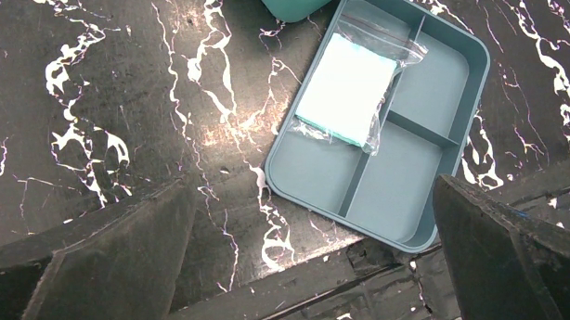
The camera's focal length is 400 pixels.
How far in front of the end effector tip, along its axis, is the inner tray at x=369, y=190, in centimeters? 11.0 cm
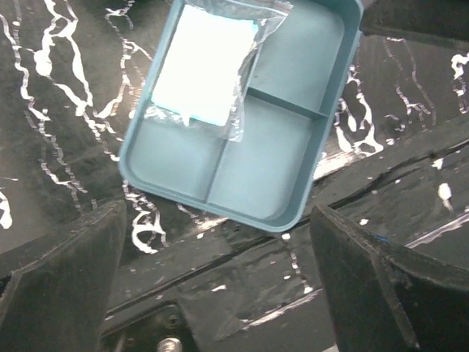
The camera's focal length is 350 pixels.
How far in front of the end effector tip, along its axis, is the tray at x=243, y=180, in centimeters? 11.2 cm
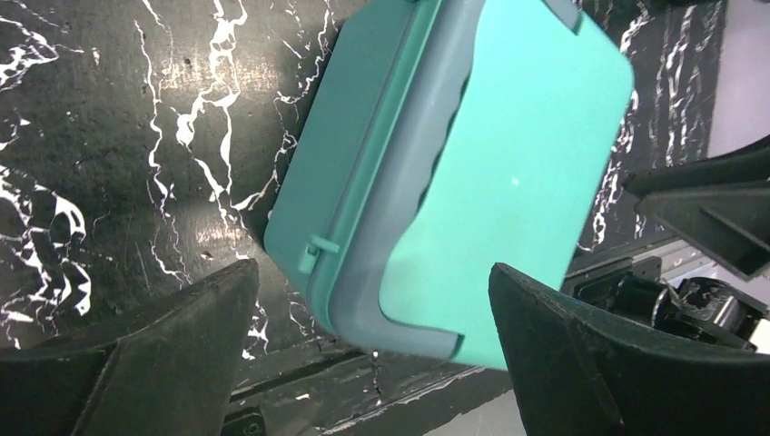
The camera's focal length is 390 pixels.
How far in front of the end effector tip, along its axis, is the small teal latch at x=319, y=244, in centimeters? 2.7 cm
